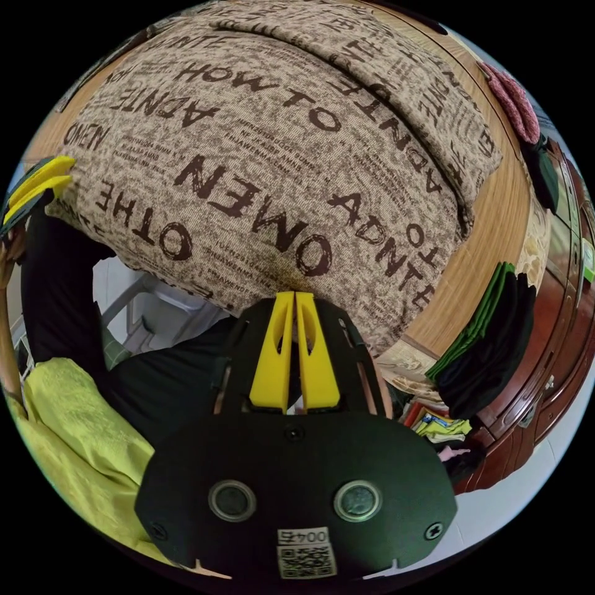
**What's the depth of point x=359, y=169 in this frame?
[1] 2 inches
[2] 5 inches
[3] 3 inches**
2

**how far is point x=198, y=360 from point x=308, y=222 in real life
[1] 36 inches
[2] 11 inches
[3] 20 inches**
2

**In this picture, how far from the camera is point x=168, y=355?
[1] 30 inches
[2] 15 inches
[3] 11 inches
[4] 21 inches**
3

**Let me know the depth of point x=198, y=360.
[1] 6 inches
[2] 4 inches
[3] 10 inches**
3

**What's the 3D distance point x=359, y=169 to point x=168, y=355?
[1] 5 inches
[2] 16 inches
[3] 9 inches**
2

